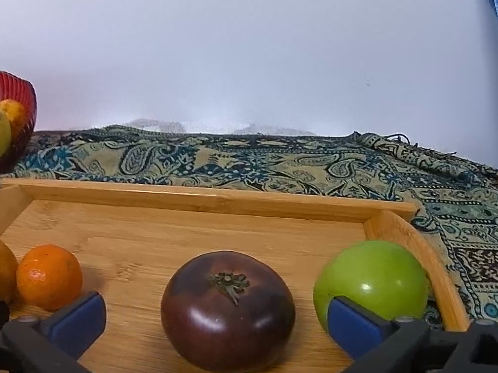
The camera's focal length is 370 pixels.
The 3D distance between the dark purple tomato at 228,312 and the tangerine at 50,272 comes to 4.3 inches.
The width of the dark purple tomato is 2.5 inches.
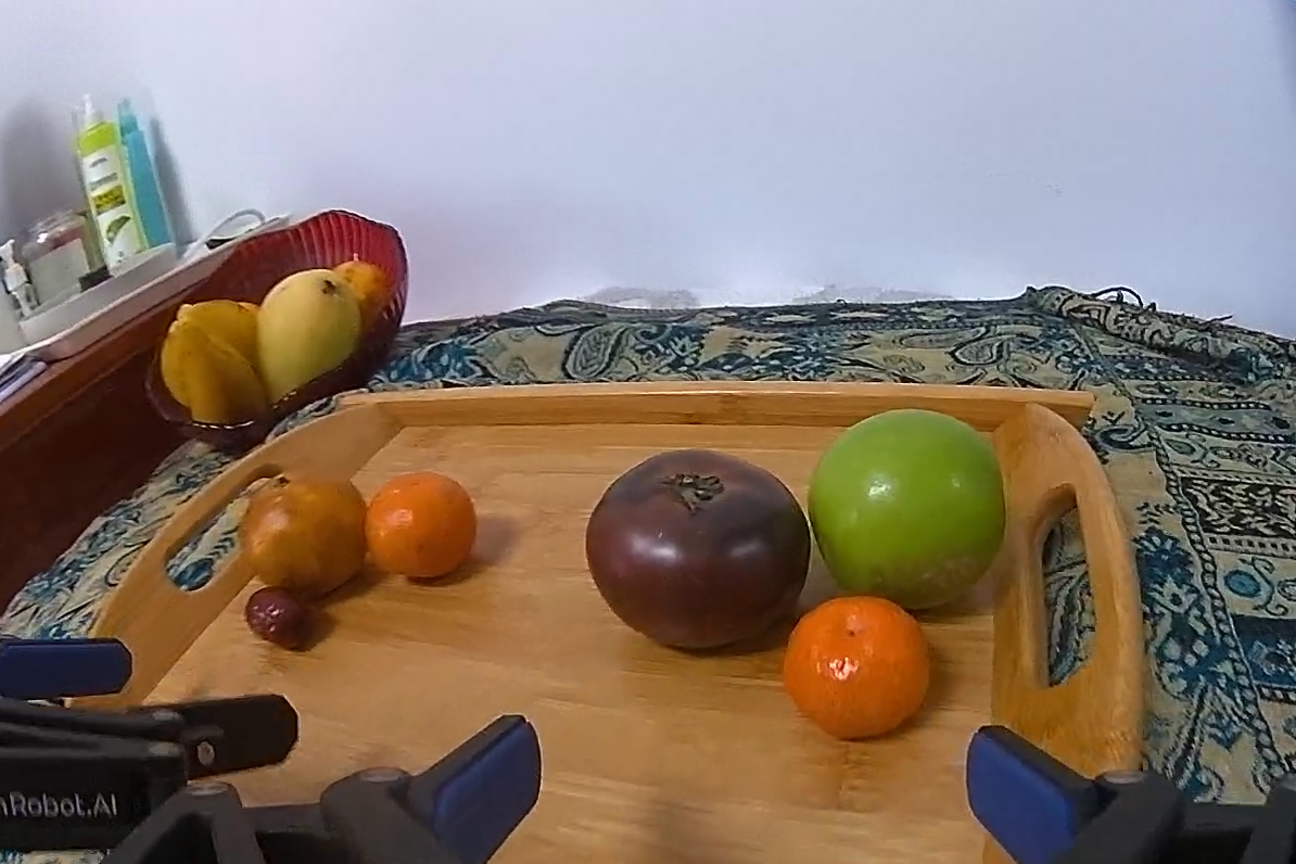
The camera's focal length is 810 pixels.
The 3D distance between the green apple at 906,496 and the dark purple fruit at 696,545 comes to 2.3 inches.
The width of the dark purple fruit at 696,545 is 2.5 inches.
